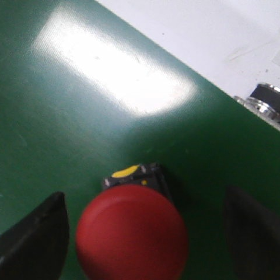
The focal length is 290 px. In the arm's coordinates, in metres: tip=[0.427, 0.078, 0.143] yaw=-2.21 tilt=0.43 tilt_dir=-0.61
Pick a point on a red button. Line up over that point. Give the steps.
Red button: at (132, 236)
Going straight down, the gripper lands at: (150, 212)
Offset right in the picture ≈ -0.006 m
Offset up in the picture ≈ -0.006 m
Picture right, in the arm's axes = (cos(yaw), sin(yaw)) = (cos(-2.21), sin(-2.21)) = (-0.597, -0.803)
Picture up, in the arm's axes = (-sin(yaw), cos(yaw)) = (0.803, -0.597)
Move = offset right × picture right + offset up × picture up = -0.006 × (-0.597, -0.803) + (-0.006) × (0.803, -0.597) = (-0.001, 0.008) m
Target = tip + move = (0.427, 0.078) + (-0.001, 0.008) = (0.426, 0.086) m
Length of the move = √((-0.001)² + 0.008²) = 0.008 m
Lined up before the move (within 0.02 m)? 0.008 < 0.02, so yes
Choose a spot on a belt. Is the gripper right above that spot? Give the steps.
Belt: at (46, 105)
Going straight down, the gripper lands at: (150, 212)
Offset right in the picture ≈ -0.060 m
Offset up in the picture ≈ 0.054 m
Picture right, in the arm's axes = (cos(yaw), sin(yaw)) = (cos(-2.21), sin(-2.21)) = (-0.597, -0.803)
Picture up, in the arm's axes = (-sin(yaw), cos(yaw)) = (0.803, -0.597)
Move = offset right × picture right + offset up × picture up = -0.060 × (-0.597, -0.803) + 0.054 × (0.803, -0.597) = (0.079, 0.016) m
Target = tip + move = (0.427, 0.078) + (0.079, 0.016) = (0.506, 0.094) m
Length of the move = √(0.079² + 0.016²) = 0.081 m
Lined up (within 0.02 m)? 0.081 ≥ 0.02, so no
